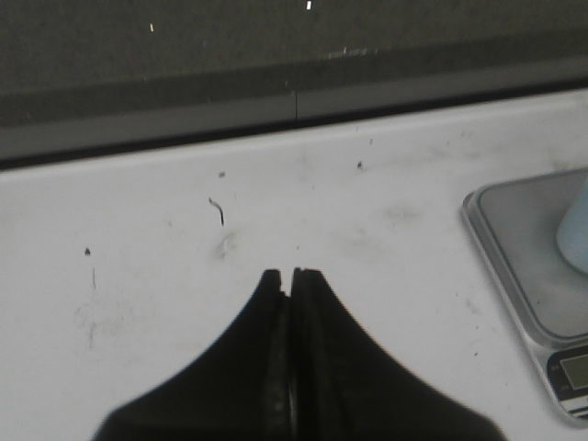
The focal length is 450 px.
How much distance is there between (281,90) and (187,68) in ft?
0.303

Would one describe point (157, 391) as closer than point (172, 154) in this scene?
Yes

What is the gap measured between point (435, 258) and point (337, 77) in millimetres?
199

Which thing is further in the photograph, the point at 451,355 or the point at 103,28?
the point at 103,28

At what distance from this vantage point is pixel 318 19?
0.462 meters

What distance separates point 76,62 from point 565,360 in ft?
1.603

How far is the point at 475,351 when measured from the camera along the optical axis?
36.5 centimetres

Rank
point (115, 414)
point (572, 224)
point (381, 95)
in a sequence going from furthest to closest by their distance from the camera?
point (381, 95) → point (572, 224) → point (115, 414)

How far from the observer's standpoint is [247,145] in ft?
1.624

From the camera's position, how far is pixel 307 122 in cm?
50.8

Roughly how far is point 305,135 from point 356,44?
0.112m

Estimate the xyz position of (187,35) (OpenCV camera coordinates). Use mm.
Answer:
(-107, -164, 452)

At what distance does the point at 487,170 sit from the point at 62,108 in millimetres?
426

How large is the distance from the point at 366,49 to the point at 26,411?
0.420m

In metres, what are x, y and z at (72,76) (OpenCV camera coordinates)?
(-0.206, -0.114, 0.419)

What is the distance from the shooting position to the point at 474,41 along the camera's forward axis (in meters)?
0.440

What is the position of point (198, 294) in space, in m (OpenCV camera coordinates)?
(-0.084, 0.083, 0.398)

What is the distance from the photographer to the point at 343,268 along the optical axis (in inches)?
16.12

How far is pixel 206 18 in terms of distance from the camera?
46.5 centimetres

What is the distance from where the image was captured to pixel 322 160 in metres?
0.482

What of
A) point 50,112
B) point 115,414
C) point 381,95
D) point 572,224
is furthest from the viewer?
point 381,95

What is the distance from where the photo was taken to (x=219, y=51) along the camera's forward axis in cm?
43.6

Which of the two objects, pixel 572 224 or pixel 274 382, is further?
pixel 572 224
